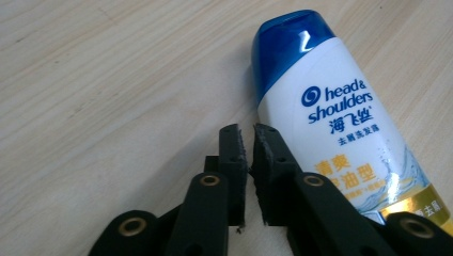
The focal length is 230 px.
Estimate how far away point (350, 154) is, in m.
0.094
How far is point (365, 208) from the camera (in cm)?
9.0
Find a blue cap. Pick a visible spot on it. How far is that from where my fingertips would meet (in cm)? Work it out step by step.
Where the fingertips would meet: pixel (246, 143), depth ≈ 11.4 cm
Blue cap: pixel (293, 33), depth ≈ 11.1 cm
Ahead = object depth - fingertip depth = 11.1 - 11.4 = -0.3 cm
Right of the fingertips ≈ 2.3 cm
Down from the fingertips ≈ -5.3 cm
Straight-line distance = sqrt(ahead^2 + right^2 + down^2) = sqrt((-0.3)^2 + 2.3^2 + (-5.3)^2) = 5.8 cm
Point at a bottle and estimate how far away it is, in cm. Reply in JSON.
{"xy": [319, 104], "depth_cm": 10.1}
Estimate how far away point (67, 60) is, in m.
0.133
